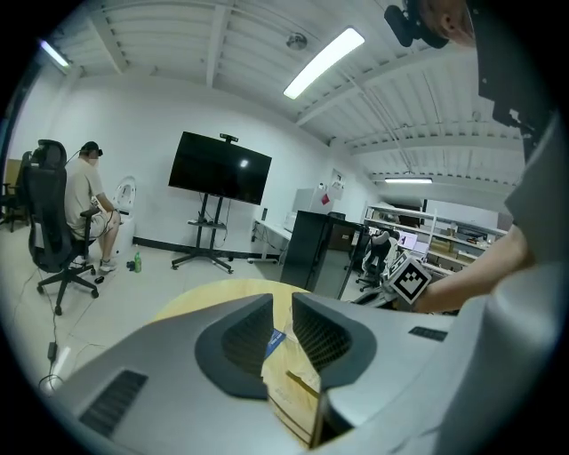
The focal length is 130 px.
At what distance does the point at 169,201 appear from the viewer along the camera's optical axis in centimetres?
206.2

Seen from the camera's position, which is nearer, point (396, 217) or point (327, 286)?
point (327, 286)

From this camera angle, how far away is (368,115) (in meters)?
2.225

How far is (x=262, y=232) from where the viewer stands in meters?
3.160

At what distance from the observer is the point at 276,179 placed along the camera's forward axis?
3097mm

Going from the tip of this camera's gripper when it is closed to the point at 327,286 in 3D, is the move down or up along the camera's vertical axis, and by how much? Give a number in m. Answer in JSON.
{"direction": "down", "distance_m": 0.520}

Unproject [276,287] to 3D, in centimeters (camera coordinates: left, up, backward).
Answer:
(5.7, -33.3, -65.4)

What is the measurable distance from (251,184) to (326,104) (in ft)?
7.220

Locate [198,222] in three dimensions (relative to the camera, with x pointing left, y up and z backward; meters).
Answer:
(1.395, 0.017, -1.884)

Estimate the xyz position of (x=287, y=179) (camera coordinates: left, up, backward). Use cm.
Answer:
(-1.5, 112.2, -324.1)

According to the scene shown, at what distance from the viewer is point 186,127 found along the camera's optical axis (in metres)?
1.921

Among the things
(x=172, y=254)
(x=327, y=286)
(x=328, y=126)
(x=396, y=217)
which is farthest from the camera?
(x=396, y=217)

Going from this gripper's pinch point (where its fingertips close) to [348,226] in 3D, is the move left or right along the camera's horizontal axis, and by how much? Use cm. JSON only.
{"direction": "right", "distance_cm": 52.6}

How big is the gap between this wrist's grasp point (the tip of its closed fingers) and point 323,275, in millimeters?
1064

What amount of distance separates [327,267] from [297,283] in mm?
318

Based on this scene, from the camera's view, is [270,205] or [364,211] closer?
[270,205]

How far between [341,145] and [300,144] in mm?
1493

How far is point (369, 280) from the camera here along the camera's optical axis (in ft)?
9.933

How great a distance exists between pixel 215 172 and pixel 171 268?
1.745 m

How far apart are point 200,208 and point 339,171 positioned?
3882mm

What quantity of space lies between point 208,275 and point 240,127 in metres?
3.017

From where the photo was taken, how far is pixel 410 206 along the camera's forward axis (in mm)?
5098

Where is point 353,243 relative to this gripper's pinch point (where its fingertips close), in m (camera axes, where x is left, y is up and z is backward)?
(-0.615, -0.137, -1.058)

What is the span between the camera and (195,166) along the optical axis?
1768 mm

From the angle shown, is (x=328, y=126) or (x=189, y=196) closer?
(x=189, y=196)

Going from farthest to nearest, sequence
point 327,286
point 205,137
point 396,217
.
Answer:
point 396,217 → point 205,137 → point 327,286

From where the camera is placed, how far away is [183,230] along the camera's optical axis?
229.2cm
